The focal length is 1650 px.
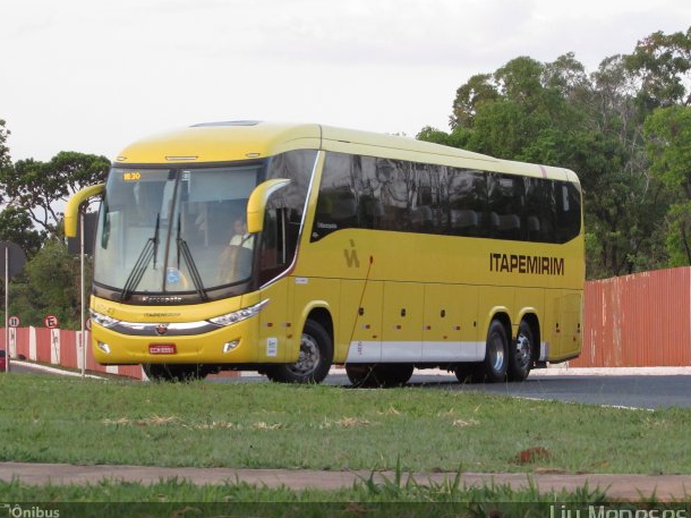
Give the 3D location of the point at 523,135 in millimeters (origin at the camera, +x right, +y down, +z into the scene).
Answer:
(7591, -5253, 70025)

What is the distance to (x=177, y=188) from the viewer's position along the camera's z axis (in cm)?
2257

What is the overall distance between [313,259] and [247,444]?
11395mm

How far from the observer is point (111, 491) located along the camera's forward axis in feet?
26.1

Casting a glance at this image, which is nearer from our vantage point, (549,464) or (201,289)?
(549,464)

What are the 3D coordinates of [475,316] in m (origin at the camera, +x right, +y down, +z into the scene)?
(2.16, 0.96, 27.37)

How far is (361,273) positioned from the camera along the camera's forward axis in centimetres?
2439

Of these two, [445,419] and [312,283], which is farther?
[312,283]

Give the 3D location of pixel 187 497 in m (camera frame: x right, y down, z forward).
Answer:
(-0.74, 1.11, 7.66)

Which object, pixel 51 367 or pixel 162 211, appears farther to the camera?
pixel 51 367

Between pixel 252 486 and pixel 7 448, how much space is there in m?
3.29

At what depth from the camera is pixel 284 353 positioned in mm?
22670

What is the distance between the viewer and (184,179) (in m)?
22.6

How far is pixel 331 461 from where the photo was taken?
1037cm

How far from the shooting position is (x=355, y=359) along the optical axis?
964 inches

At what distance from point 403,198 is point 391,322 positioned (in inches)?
75.5

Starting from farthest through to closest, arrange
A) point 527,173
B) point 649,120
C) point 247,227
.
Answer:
point 649,120, point 527,173, point 247,227

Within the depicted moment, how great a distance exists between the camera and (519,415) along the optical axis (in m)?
15.6

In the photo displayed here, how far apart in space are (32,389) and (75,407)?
280 cm

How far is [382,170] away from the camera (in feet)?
82.1

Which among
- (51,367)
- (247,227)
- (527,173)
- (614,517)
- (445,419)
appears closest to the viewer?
(614,517)

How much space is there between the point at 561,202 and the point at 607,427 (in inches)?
633

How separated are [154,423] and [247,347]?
26.3 feet
